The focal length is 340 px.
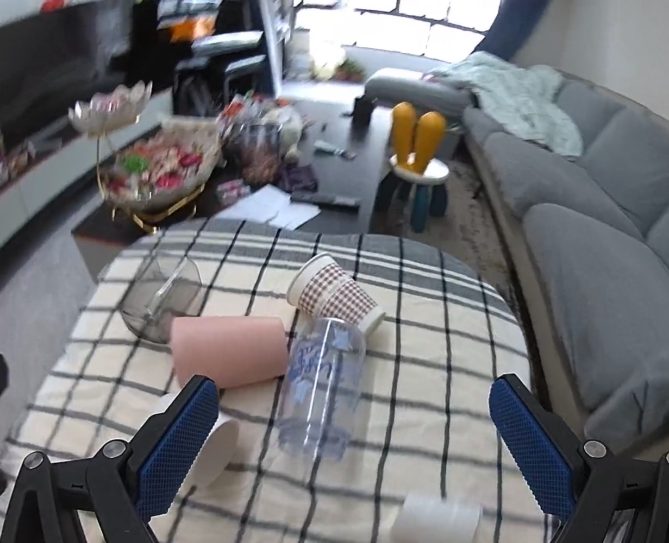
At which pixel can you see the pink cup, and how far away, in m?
(228, 351), 0.284 m

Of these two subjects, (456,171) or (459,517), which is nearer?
(459,517)

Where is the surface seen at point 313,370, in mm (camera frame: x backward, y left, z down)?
(-268, 18, 82)

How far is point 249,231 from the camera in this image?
1.659 feet

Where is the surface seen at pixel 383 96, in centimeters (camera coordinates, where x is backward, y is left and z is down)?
(-215.9, -33.9, -126.5)

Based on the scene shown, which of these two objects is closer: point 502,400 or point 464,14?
point 502,400

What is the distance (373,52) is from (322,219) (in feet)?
13.88

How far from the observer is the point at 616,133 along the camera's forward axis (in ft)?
3.72

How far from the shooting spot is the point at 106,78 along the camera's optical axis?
1.59 metres

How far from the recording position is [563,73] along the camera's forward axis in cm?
187.9

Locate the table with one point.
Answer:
(295, 524)

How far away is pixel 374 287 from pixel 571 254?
0.62 m

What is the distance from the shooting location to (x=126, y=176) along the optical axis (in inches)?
23.96

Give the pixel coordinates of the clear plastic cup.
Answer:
(320, 388)

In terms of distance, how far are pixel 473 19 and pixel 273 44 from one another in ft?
8.77

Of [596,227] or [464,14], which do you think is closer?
[596,227]

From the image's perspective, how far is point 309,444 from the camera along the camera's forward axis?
0.24 m

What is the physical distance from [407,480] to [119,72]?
106.16 inches

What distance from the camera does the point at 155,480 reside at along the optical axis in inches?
2.45

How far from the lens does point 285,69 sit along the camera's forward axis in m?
4.00
